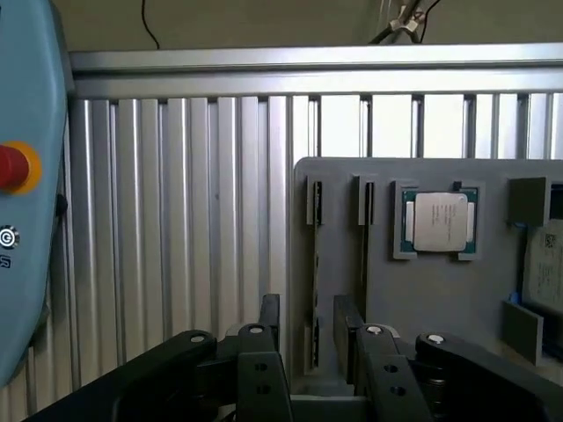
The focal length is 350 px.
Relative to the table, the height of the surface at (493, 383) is 19.4cm.
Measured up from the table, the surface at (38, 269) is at 4.2cm.
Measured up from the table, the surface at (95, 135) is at 0.0cm.
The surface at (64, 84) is 4.1cm above the table.
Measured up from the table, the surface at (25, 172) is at 5.3cm.
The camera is 27.7cm above the table.
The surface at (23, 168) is 5.5cm above the table.
